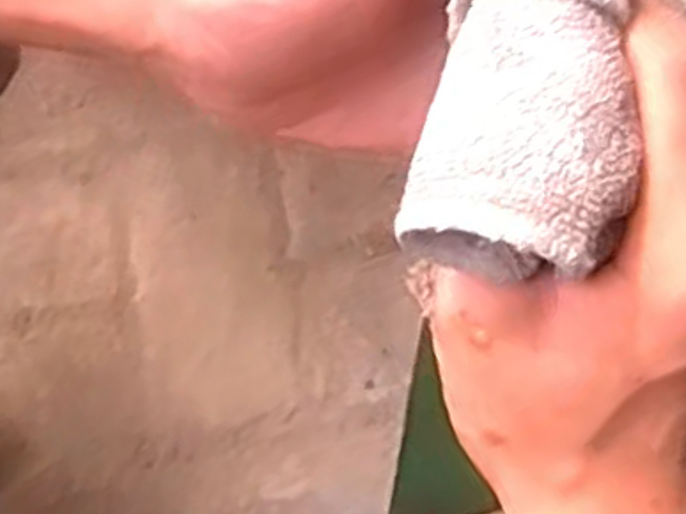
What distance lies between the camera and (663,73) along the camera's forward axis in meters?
0.228

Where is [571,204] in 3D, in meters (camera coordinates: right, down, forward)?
(0.045, -0.010, 0.214)

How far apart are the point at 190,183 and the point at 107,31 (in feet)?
1.423

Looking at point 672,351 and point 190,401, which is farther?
point 190,401

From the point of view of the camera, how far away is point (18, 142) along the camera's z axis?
28.32 inches

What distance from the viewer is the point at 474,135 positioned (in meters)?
0.219

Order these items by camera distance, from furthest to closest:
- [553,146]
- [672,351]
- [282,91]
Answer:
[282,91] → [672,351] → [553,146]

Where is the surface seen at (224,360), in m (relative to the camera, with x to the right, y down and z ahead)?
(-0.071, 0.062, 0.678)

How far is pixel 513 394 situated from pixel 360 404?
0.419 metres

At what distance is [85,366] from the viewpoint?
681 mm

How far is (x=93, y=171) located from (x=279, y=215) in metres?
0.125

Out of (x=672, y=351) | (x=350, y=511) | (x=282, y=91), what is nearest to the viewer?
(x=672, y=351)

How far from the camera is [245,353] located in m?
0.679

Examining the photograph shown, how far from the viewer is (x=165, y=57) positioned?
0.283m

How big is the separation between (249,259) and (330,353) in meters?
0.080

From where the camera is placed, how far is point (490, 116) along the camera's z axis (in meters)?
0.221

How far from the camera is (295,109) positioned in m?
0.299

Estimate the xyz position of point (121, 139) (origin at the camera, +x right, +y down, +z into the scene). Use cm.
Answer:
(-14.5, -7.8, 72.2)

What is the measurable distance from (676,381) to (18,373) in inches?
20.15

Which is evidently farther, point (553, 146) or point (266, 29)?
point (266, 29)

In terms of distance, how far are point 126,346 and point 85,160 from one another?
12.7cm

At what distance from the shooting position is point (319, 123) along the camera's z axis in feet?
1.000
